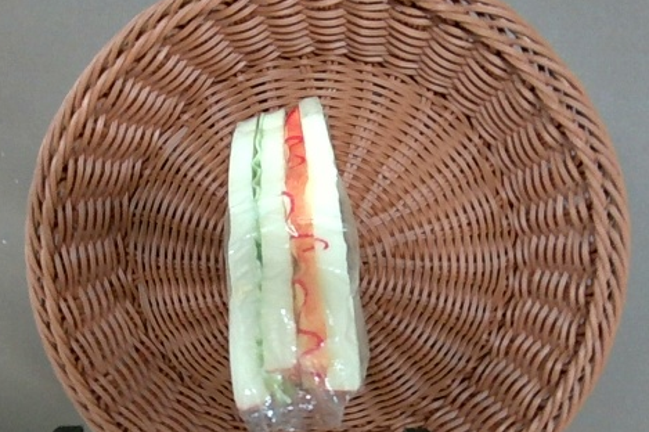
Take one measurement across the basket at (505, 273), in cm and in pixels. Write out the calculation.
True size: about 29.0 cm
Edge pixels: (50, 359), (603, 126)
Size in the image = sqrt((603 - 50)^2 + (359 - 126)^2) = 600 px
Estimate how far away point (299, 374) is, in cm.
19.2
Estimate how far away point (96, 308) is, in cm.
29.7
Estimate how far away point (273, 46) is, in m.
0.274
